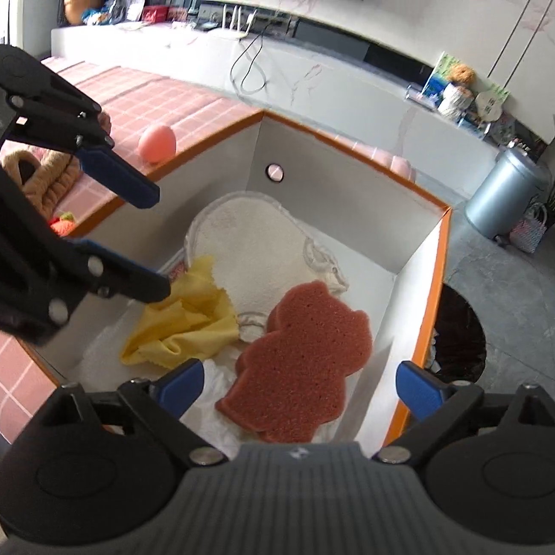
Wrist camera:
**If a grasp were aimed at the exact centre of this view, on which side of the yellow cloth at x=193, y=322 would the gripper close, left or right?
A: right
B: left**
A

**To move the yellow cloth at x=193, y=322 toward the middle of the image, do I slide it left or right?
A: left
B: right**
B

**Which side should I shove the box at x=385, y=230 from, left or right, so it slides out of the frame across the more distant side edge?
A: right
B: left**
A

